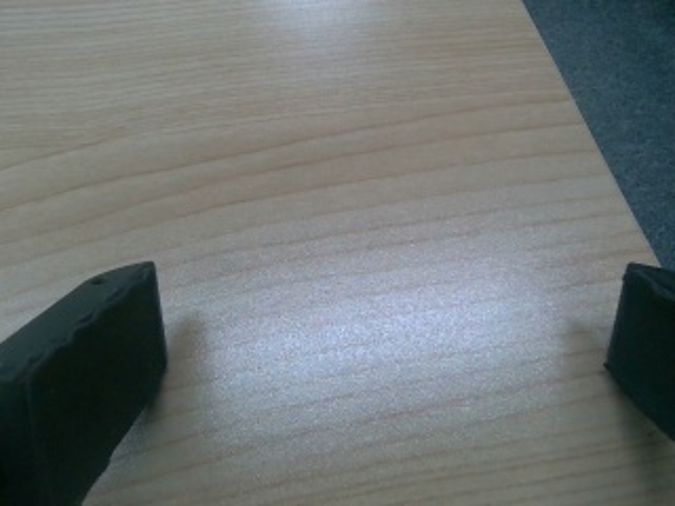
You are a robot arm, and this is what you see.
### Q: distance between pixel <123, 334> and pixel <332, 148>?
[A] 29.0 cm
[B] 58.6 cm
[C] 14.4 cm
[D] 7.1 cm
[D]

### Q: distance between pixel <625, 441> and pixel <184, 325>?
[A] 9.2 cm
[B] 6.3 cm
[A]

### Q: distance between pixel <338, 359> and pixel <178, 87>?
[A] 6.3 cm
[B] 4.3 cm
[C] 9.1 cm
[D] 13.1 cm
[C]

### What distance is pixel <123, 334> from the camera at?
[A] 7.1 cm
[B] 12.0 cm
[A]

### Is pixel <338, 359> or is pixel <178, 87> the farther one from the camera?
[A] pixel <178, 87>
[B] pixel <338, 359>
[A]

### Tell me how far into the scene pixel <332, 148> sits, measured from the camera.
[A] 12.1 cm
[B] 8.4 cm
[A]

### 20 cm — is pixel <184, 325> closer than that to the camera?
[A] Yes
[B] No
[A]

